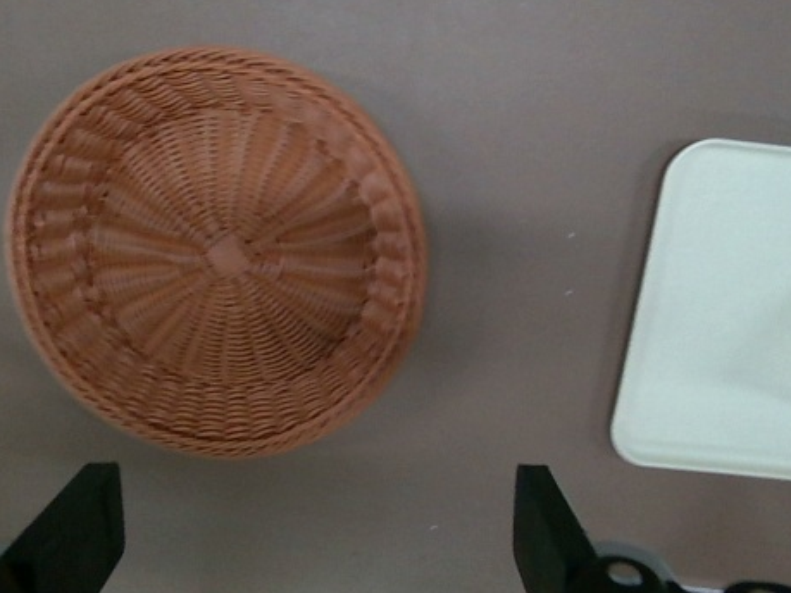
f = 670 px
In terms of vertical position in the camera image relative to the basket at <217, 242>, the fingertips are further down.
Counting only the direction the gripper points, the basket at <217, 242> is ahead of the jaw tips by 34.7 cm.
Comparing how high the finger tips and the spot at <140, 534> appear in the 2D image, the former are higher.
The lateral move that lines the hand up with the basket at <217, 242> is 10.3 cm left.
